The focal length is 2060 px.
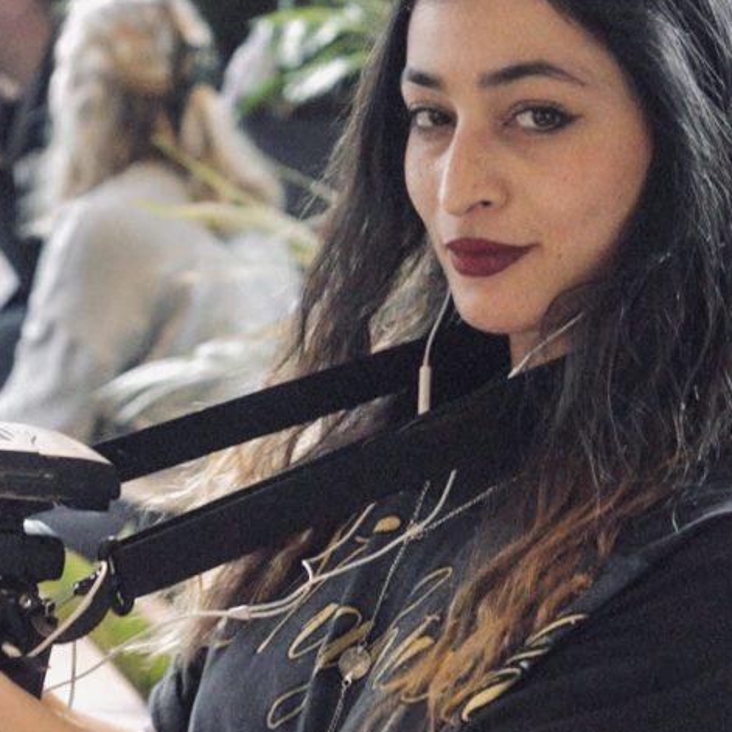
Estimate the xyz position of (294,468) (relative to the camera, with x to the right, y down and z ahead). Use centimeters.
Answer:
(-3, 5, 94)

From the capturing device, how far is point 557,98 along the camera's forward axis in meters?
0.99

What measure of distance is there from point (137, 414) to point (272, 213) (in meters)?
0.39

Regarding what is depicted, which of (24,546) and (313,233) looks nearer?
(24,546)

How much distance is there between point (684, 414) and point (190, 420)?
0.79 ft

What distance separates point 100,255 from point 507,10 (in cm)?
214

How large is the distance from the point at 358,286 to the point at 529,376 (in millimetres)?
204

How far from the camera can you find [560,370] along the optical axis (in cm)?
102

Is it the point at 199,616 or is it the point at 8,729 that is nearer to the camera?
the point at 8,729

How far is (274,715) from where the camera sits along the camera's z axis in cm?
107

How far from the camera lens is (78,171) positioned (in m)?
3.22

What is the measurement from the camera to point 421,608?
1.03m

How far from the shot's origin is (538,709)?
91 centimetres

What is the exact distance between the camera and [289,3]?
4.14 metres

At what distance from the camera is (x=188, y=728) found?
3.76 ft

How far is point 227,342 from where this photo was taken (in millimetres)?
2614

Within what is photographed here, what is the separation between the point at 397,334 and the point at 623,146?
9.6 inches

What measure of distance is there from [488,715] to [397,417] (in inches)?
11.3

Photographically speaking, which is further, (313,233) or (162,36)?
(162,36)

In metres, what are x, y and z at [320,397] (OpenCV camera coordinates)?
(-0.02, 0.02, 1.09)

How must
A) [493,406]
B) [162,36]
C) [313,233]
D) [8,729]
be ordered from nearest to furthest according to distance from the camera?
[8,729] → [493,406] → [313,233] → [162,36]

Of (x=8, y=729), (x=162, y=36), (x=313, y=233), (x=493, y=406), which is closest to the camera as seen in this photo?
(x=8, y=729)

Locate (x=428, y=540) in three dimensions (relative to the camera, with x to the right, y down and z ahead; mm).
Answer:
(32, 90, 1071)
